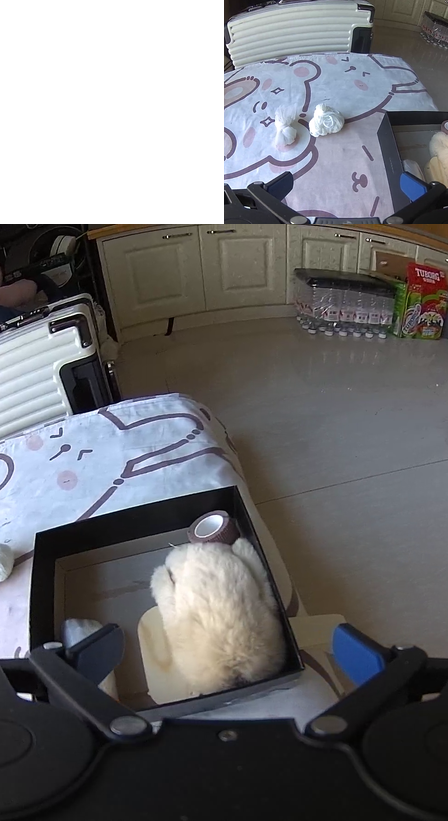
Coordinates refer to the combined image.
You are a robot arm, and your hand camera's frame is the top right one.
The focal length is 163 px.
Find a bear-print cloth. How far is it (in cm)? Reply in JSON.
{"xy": [336, 80], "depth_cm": 42.0}
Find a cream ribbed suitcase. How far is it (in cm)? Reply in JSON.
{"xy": [295, 33], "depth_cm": 40.4}
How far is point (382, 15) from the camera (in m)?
1.059
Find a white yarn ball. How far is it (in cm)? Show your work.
Pixel: (326, 123)
Opposite edges: (316, 137), (334, 108)
Size in pixels = √((334 − 316)² + (137 − 108)²) = 34 px
Physical size ≈ 6.5 cm
Distance = focal length × physical size / size in pixels = 163 × 6.5 / 34 = 31.2 cm
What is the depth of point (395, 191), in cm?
24.9
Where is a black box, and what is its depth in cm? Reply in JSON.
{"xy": [387, 150], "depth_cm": 27.9}
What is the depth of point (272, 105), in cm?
36.1
